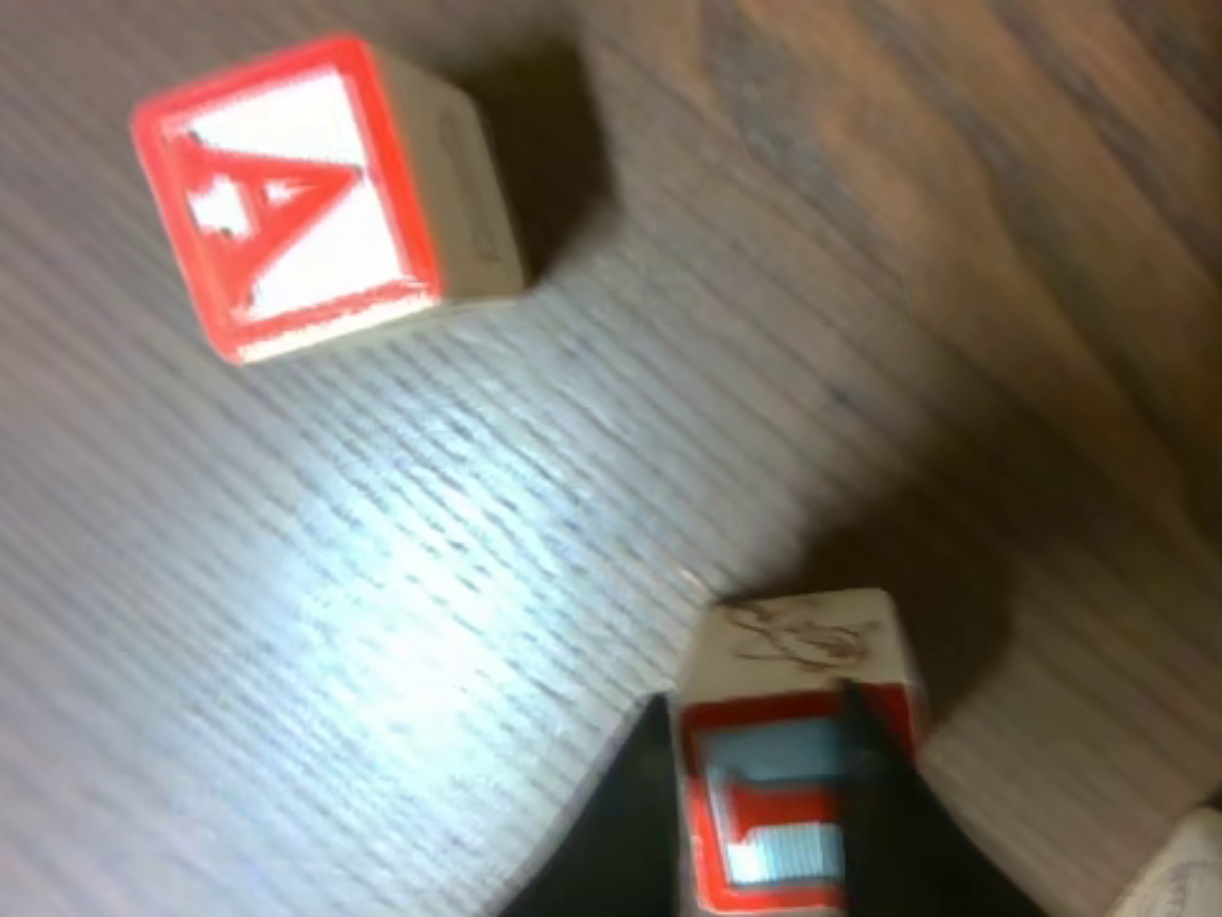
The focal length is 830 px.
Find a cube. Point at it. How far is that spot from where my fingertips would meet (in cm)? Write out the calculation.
Where the fingertips would meet: pixel (729, 758), depth ~ 9.5 cm
Cube: pixel (316, 161), depth ~ 8.9 cm
Ahead = object depth - fingertip depth = 8.9 - 9.5 = -0.6 cm
Right of the fingertips ~ -4.5 cm
Down from the fingertips ~ -6.7 cm
Distance = sqrt(ahead**2 + right**2 + down**2) = sqrt((-0.6)**2 + (-4.5)**2 + (-6.7)**2) = 8.1 cm
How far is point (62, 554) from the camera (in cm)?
13.6
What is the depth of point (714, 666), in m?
0.10
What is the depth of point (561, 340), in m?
0.12
